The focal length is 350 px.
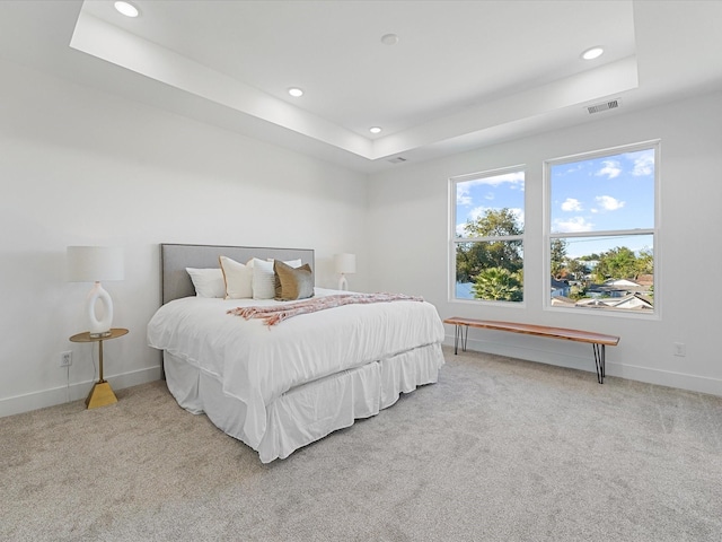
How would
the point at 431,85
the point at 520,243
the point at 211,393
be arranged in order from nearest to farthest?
the point at 211,393 < the point at 431,85 < the point at 520,243

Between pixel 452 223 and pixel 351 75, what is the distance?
2.39 metres

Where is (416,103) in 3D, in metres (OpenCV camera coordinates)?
(0.61, -1.82, 3.79)

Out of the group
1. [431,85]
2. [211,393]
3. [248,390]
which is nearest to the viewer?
[248,390]

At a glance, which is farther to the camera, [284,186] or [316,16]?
[284,186]

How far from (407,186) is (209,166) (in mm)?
2722

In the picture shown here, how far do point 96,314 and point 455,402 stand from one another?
3.09 m

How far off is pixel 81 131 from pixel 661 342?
17.9 feet

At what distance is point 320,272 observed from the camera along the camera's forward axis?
4.97 m

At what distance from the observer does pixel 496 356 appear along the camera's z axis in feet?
13.8

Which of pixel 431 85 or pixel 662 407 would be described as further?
pixel 431 85

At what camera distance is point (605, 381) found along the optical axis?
10.9 ft

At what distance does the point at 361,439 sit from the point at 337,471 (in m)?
0.37

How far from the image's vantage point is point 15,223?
2604 mm

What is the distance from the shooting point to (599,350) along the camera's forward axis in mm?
3496

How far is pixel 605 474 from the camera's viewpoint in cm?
185

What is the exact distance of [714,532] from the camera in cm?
146

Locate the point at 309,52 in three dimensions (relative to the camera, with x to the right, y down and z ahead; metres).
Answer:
(-0.43, -1.81, 2.90)

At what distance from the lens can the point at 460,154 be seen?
4.59 metres

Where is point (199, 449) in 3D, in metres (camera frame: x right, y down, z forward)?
(-0.96, 1.07, 2.08)

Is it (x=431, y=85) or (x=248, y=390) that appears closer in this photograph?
(x=248, y=390)

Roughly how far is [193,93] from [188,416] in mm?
2643

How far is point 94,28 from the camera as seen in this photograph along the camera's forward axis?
2484 mm
